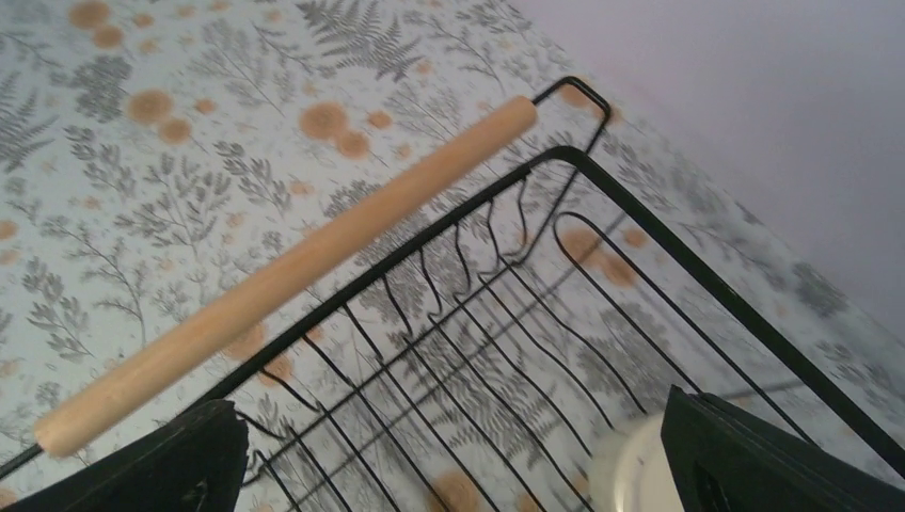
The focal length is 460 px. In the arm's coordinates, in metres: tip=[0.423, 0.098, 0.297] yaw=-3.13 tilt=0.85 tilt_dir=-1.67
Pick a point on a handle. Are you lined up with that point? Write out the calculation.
Handle: pixel (121, 392)
Going straight down, the gripper lands at: (424, 444)
Error right in the picture ≈ -0.120 m
Error up in the picture ≈ 0.013 m
Picture right, in the arm's axes = (cos(yaw), sin(yaw)) = (cos(-3.13), sin(-3.13)) = (-1.000, -0.012)
Picture up, in the arm's axes = (-sin(yaw), cos(yaw)) = (0.012, -1.000)
Move = error right × picture right + error up × picture up = -0.120 × (-1.000, -0.012) + 0.013 × (0.012, -1.000) = (0.120, -0.012) m
Target = tip + move = (0.423, 0.098) + (0.120, -0.012) = (0.543, 0.086) m
Distance to move = √(0.120² + (-0.012)²) = 0.121 m
Lined up (within 0.02 m)? 0.121 ≥ 0.02, so no
